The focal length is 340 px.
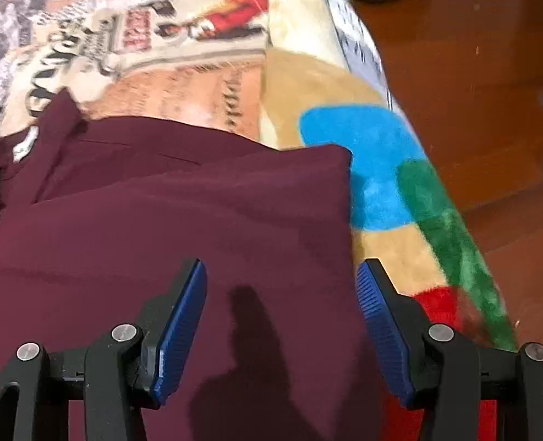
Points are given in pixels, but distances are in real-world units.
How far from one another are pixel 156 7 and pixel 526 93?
40.49 inches

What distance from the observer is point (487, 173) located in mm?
716

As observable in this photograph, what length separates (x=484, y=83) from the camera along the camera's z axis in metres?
0.815

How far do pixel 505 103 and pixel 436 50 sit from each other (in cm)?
28.9

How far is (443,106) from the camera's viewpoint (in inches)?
32.13

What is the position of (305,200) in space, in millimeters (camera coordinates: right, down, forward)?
(17, -10, 172)

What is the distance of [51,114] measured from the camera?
0.745ft

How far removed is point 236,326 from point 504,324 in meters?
0.163

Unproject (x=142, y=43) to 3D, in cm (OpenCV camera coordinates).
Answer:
(-16.9, -22.4, 37.0)

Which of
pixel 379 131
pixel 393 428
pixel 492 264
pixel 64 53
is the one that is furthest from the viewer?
pixel 492 264

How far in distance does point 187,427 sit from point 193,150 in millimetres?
160

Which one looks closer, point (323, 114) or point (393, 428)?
point (393, 428)

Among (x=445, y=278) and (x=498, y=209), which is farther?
(x=498, y=209)

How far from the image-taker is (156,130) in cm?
21.9

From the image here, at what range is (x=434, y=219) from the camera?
19.5 centimetres

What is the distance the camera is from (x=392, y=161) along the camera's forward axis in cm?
21.9

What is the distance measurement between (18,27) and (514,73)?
1340 millimetres

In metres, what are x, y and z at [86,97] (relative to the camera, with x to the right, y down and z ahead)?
(-0.178, -0.112, 0.274)

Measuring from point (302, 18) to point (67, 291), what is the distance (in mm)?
426

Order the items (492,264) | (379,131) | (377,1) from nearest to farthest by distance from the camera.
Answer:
(379,131)
(492,264)
(377,1)

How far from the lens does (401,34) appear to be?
3.129 ft

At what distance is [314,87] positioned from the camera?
251 millimetres

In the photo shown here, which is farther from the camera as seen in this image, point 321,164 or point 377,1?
point 377,1
